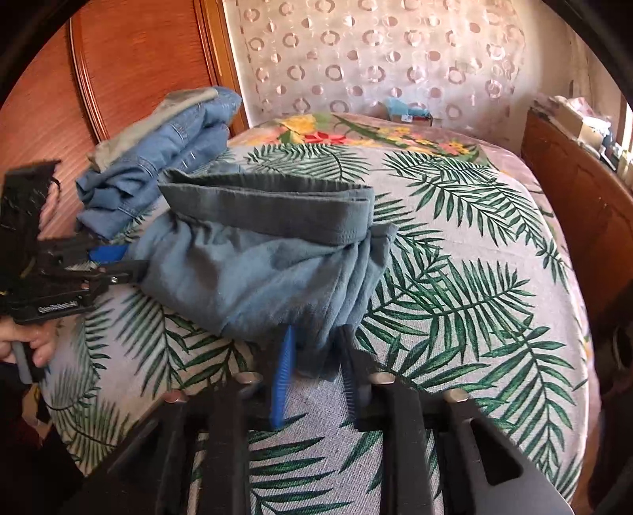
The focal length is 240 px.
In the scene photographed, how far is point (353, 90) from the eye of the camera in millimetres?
1519

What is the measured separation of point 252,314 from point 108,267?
0.131 m

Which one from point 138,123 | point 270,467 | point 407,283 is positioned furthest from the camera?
point 138,123

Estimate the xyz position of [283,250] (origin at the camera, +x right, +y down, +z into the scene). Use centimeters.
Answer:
(-2.0, -1.3, 16.3)

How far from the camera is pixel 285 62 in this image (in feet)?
4.777

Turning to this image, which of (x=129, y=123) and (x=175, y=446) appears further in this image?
(x=129, y=123)

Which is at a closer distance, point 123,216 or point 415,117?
point 123,216

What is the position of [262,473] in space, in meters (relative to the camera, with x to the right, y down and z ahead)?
(-0.026, 0.100, 0.088)

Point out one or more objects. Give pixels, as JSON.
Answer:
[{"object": "wooden headboard", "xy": [131, 67]}]

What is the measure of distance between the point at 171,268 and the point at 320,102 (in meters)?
2.053

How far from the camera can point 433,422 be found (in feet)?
0.205

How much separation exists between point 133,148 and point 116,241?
128 mm

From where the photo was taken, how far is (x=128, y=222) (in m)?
0.263

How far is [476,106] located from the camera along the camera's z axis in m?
1.203

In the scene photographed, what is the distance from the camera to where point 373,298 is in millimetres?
151

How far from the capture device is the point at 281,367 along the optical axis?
0.085m

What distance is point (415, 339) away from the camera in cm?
13.0

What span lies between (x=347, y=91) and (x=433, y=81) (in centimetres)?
68.1
